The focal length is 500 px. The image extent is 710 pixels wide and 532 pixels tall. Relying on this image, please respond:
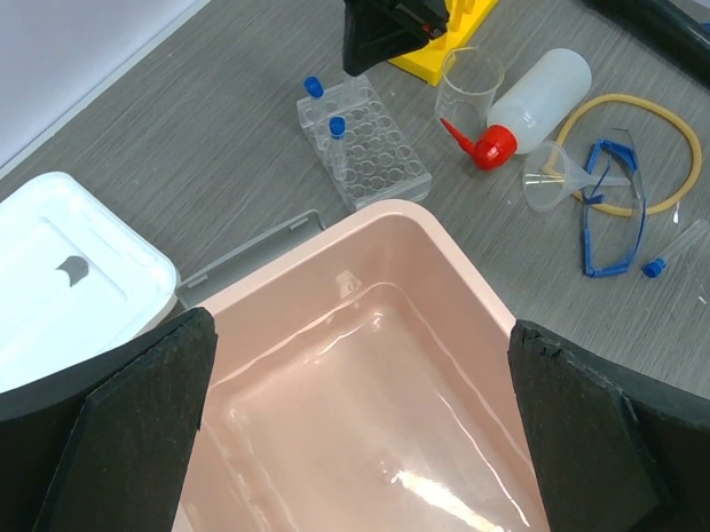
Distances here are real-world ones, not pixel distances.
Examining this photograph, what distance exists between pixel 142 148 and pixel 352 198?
22.5cm

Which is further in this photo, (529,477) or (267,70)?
(267,70)

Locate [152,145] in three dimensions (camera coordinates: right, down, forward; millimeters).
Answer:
(-202, -121, 501)

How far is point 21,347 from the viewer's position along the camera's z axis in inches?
15.70

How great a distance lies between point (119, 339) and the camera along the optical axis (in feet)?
1.251

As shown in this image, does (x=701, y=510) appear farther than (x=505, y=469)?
No

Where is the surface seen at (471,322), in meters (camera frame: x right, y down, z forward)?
(0.074, 0.036, 0.313)

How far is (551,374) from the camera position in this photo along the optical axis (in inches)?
4.45

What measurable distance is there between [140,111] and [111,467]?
0.502 meters

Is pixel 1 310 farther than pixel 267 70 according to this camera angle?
No

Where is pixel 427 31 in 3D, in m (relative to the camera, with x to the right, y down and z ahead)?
(0.053, -0.170, 0.355)

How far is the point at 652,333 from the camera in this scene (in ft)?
1.399

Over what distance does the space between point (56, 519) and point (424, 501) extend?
1.140 feet

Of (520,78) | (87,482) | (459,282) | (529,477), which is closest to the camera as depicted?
(87,482)

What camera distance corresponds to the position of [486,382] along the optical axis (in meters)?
0.348

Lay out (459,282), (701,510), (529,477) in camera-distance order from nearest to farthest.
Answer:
(701,510)
(459,282)
(529,477)

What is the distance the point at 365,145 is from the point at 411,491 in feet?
0.990

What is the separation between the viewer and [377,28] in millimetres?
367

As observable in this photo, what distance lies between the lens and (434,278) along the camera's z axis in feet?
1.078

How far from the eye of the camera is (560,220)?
0.467 metres

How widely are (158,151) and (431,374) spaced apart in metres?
0.342

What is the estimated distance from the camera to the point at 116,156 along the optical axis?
497 mm

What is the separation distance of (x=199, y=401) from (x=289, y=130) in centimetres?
41.0
